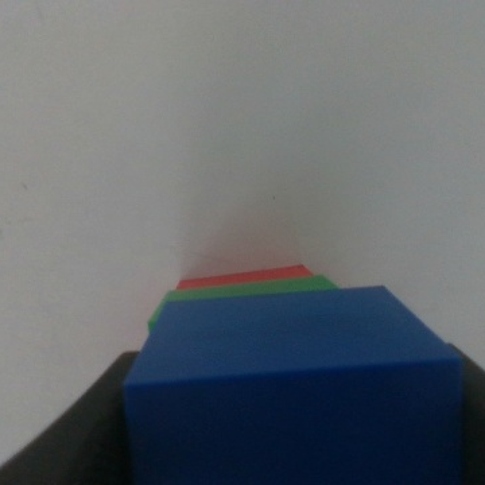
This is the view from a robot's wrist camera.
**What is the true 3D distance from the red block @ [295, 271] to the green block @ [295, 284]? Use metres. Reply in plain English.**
Going straight from the red block @ [295, 271] to the green block @ [295, 284] covers 0.018 m.

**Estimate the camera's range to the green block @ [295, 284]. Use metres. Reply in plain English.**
Along the camera's viewing axis, the green block @ [295, 284] is 0.232 m out.

